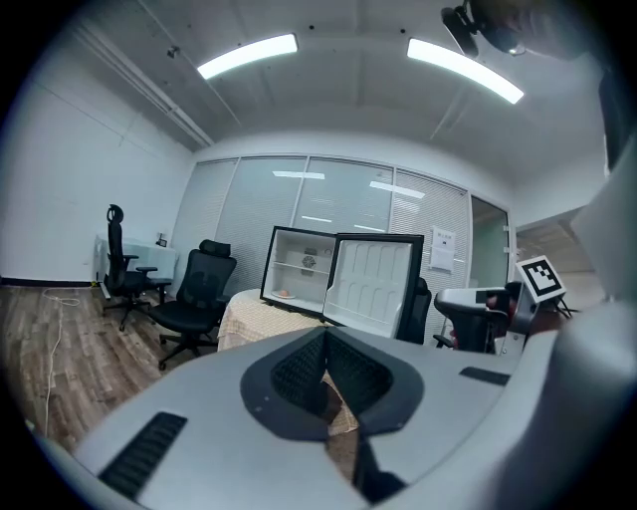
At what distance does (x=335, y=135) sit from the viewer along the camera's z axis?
5.769 feet

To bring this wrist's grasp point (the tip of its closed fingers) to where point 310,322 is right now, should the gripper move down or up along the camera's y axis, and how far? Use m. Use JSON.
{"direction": "down", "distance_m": 0.300}

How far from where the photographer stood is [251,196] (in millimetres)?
1818

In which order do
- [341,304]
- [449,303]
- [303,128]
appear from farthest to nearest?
[303,128]
[341,304]
[449,303]

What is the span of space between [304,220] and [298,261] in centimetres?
76.9

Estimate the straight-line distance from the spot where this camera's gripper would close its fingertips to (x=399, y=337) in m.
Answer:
0.536

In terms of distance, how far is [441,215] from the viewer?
150.7cm

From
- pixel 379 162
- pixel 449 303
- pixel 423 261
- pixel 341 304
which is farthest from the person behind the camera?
pixel 379 162

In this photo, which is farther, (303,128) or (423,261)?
(303,128)

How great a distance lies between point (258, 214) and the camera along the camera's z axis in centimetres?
177.5

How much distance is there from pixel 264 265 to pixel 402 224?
5.433ft

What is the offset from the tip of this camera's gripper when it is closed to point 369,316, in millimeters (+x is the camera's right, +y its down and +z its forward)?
(201, 211, 486)

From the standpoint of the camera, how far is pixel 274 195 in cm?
177.6

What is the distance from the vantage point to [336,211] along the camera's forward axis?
165.6 centimetres

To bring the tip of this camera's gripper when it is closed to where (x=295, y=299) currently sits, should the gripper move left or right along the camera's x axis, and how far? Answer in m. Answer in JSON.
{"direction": "left", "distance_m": 0.168}

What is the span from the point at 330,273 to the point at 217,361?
711 mm

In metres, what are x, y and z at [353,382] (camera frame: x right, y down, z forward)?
(0.020, 0.077, 0.073)

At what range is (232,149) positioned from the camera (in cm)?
195.7

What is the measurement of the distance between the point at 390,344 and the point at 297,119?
2844mm

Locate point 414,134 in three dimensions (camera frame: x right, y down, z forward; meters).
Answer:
(1.366, -1.735, 1.630)

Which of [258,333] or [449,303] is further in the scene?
[258,333]

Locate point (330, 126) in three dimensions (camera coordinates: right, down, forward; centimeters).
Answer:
(15.1, -185.7, 178.6)

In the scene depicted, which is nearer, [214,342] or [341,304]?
[341,304]

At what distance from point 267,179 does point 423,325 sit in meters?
2.465

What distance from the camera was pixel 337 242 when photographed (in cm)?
76.2

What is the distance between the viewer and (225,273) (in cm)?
137.9

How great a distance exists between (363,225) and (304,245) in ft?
2.756
